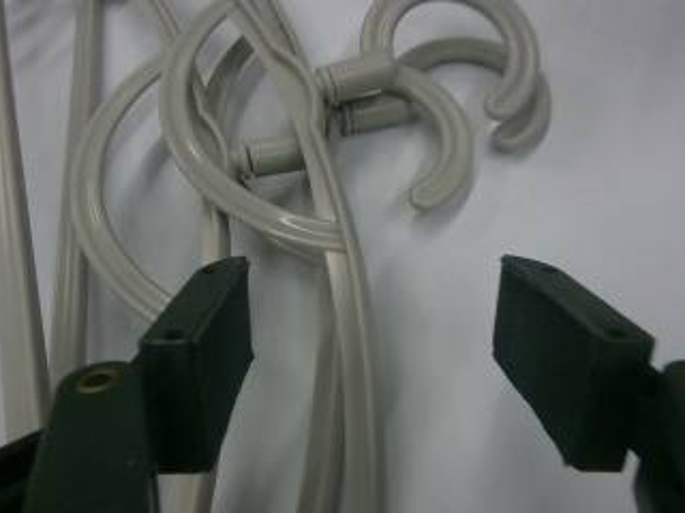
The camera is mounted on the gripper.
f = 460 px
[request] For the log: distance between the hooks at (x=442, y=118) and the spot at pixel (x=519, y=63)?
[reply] 4.4 cm
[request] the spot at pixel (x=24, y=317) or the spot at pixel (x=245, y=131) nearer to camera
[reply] The spot at pixel (x=24, y=317)
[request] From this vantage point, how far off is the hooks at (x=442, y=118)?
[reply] 17.5 cm
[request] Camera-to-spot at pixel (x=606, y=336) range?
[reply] 6.8 cm
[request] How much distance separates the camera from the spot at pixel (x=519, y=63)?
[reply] 18.6 cm
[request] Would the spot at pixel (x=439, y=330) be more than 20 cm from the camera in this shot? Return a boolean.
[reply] False
